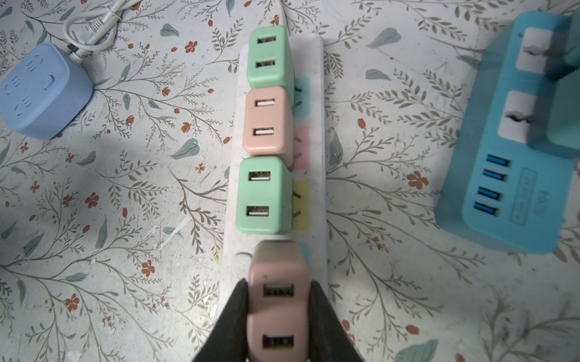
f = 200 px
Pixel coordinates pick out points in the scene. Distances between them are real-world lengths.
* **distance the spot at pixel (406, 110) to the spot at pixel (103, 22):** 38.5 cm
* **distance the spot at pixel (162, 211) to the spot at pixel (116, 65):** 20.6 cm
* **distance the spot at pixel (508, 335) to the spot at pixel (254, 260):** 17.9 cm
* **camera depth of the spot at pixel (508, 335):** 13.4 cm
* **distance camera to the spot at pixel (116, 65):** 26.7 cm
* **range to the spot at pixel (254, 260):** 9.0 cm
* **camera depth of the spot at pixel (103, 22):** 27.1 cm
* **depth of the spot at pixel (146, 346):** 17.9 cm
